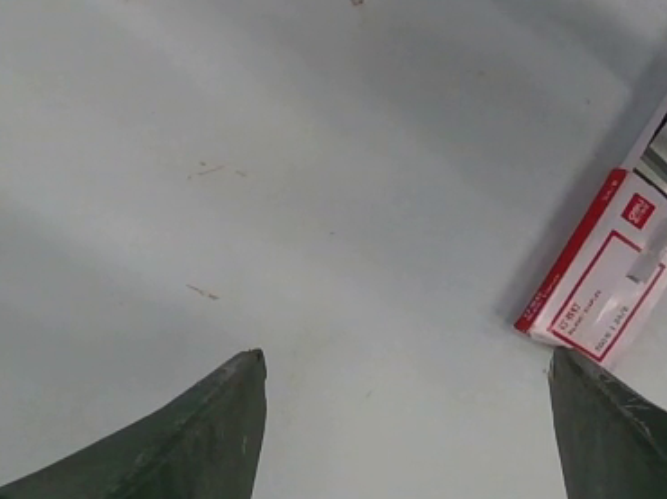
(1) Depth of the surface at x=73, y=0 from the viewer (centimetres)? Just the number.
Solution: 21.1
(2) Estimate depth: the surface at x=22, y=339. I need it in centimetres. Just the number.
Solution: 22.9
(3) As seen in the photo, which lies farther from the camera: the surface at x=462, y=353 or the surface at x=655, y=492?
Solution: surface at x=462, y=353
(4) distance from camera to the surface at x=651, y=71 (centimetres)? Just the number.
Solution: 23.8
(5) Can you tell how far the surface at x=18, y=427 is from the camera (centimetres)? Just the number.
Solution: 23.4
